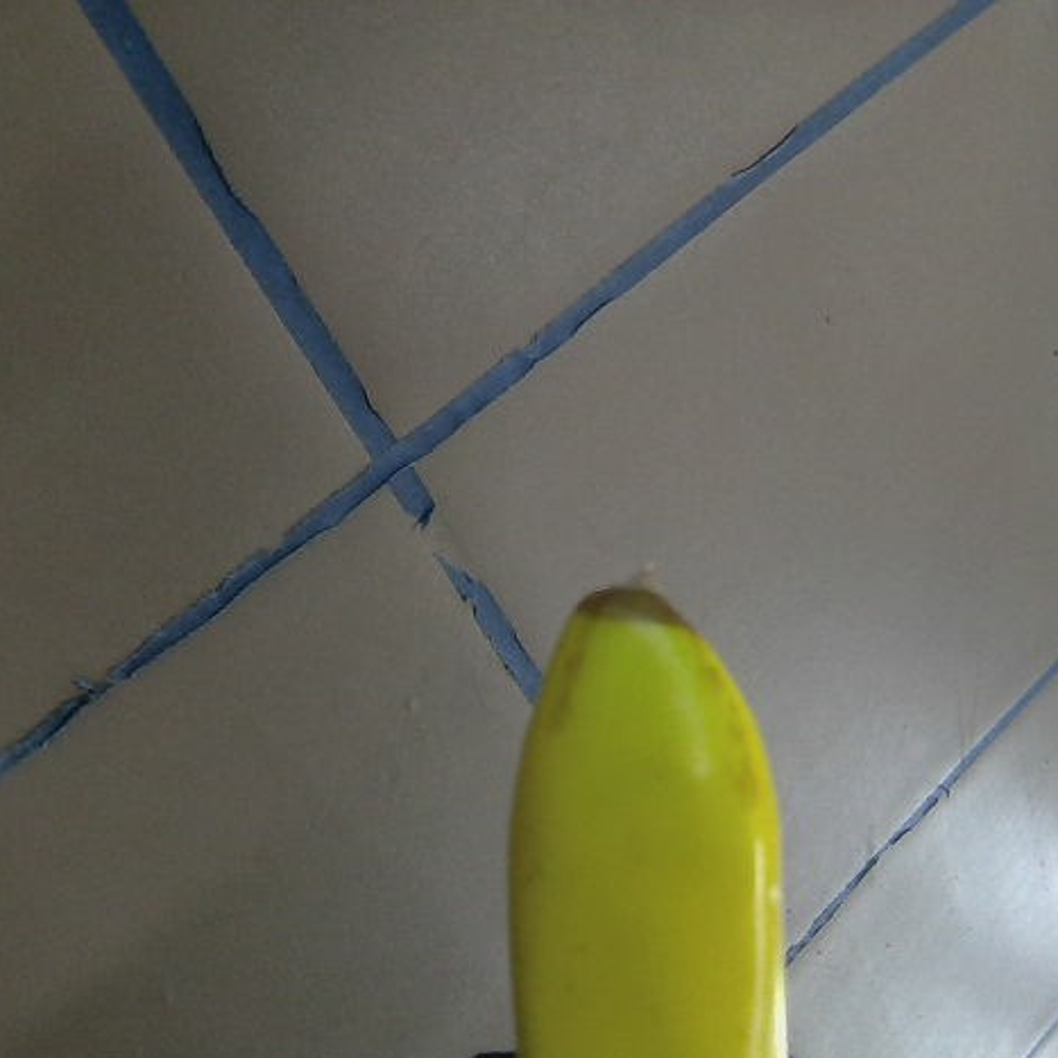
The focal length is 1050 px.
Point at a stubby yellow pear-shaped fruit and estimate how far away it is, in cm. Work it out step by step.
Position in the image: (646, 939)
Endpoints: (509, 843), (777, 834)
Apparent size = √((777 − 509)² + (843 − 834)²) = 268 px
Actual size ≈ 3.9 cm
Distance from the camera = focal length × actual size / apparent size = 1050 × 3.9 / 268 = 15.3 cm
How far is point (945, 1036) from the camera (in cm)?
73.7
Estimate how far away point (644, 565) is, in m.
0.414
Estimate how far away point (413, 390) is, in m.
0.330
